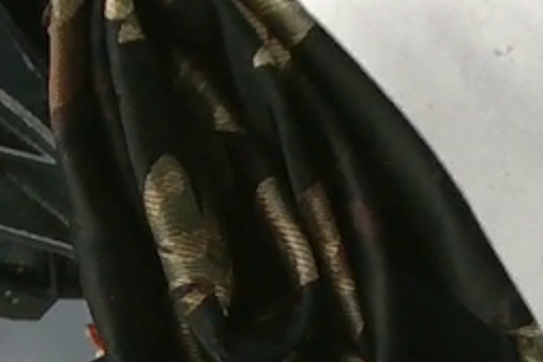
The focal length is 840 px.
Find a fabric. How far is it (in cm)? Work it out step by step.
Location: (297, 286)
Opposite edges: (113, 361), (444, 168)
Span in the image = sqrt((444 - 113)**2 + (361 - 168)**2) = 383 px
Real span ~ 5.7 cm
Distance from the camera = focal length * real span / span in the image = 840 * 5.7 / 383 = 12.5 cm
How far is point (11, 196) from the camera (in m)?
0.18
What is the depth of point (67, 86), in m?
0.13
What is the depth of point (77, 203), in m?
0.13
